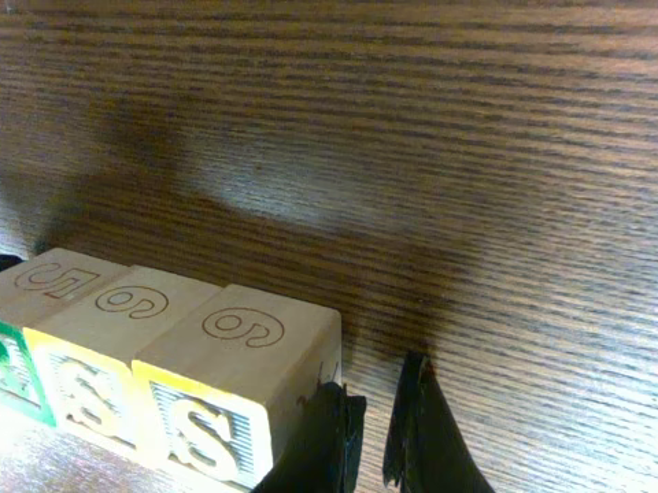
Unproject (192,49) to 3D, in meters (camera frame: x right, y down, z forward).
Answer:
(-0.027, -0.039, 0.089)

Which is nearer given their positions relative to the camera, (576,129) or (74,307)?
(576,129)

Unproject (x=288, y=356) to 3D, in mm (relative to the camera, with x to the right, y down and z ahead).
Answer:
(-8, 21, 85)

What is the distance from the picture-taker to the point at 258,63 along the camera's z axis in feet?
0.28

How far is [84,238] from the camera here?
12.7 centimetres

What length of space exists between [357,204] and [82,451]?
6.61 inches

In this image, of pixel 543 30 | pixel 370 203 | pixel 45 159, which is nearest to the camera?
pixel 543 30

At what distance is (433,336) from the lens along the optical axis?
0.09m

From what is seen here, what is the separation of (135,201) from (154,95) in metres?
0.03

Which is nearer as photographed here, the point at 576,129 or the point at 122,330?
the point at 576,129

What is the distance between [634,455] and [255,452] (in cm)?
7.2

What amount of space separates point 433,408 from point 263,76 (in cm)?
6.8

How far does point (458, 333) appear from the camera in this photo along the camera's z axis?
8.9 cm

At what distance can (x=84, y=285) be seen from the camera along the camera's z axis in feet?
0.37

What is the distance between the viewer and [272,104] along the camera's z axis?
0.09 meters

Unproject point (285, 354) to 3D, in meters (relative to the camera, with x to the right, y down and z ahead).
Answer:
(-0.008, 0.021, 0.086)

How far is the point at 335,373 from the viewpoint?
0.10 meters

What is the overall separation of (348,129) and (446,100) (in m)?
0.02

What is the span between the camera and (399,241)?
8.6 cm

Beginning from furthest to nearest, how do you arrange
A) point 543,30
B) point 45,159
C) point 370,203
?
point 45,159
point 370,203
point 543,30

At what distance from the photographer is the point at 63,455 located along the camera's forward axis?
0.627 feet

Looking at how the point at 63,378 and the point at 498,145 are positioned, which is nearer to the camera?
the point at 498,145

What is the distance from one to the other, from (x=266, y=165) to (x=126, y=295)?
48mm
